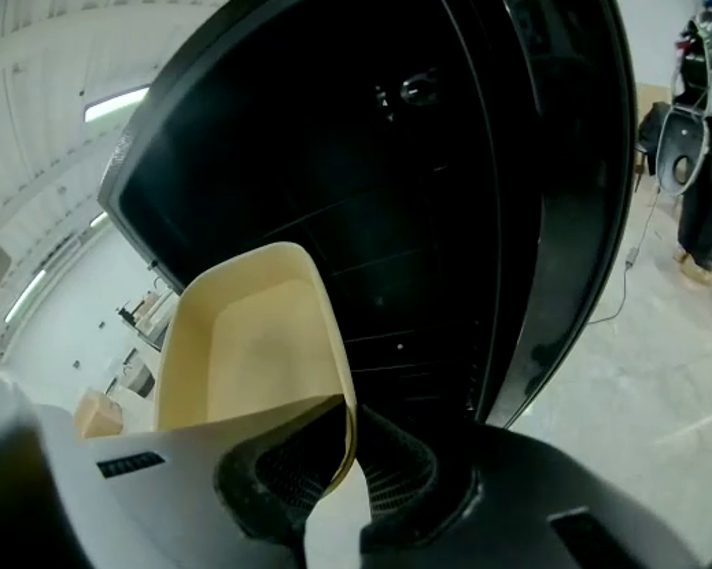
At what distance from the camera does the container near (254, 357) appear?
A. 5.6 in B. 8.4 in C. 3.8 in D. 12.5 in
A

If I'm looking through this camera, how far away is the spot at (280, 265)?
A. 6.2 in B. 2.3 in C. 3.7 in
A

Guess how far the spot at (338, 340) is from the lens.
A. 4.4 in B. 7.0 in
A

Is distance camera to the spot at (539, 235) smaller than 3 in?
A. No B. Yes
A

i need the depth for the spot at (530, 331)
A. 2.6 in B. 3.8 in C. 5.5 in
C

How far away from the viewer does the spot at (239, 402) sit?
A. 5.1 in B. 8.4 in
A

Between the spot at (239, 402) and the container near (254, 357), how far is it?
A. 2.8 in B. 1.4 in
B

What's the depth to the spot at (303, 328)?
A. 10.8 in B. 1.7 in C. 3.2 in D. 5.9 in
D

